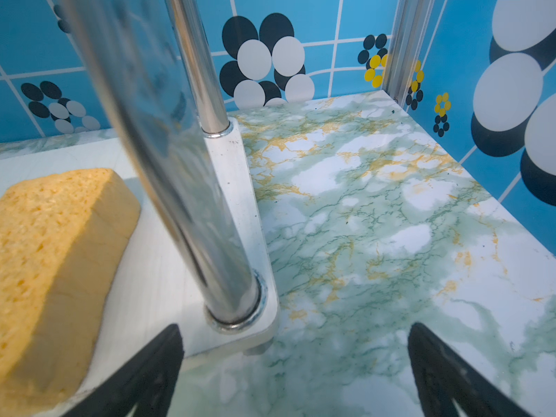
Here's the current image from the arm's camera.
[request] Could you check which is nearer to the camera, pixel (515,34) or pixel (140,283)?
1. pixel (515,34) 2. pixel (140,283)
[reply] 2
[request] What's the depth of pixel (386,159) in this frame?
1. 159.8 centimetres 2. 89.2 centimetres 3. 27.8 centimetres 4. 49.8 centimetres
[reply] 3
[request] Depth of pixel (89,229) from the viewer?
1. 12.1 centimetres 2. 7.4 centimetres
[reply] 1
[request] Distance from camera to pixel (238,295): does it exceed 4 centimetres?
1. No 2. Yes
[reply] 2
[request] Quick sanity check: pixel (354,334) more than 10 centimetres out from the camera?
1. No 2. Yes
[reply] 2
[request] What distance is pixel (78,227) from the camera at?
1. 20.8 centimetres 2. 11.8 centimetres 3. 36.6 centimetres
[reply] 2
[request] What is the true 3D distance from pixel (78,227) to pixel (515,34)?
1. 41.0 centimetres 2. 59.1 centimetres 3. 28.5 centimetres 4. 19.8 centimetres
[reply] 1
